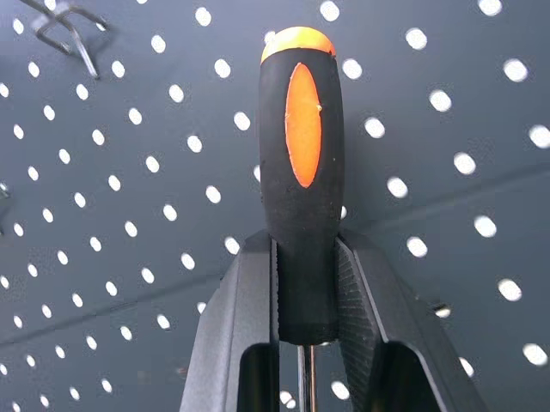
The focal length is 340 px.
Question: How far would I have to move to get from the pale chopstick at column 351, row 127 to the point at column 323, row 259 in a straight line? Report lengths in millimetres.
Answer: Not in the image

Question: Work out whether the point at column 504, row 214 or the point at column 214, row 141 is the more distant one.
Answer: The point at column 214, row 141

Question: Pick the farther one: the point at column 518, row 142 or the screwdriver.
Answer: The point at column 518, row 142

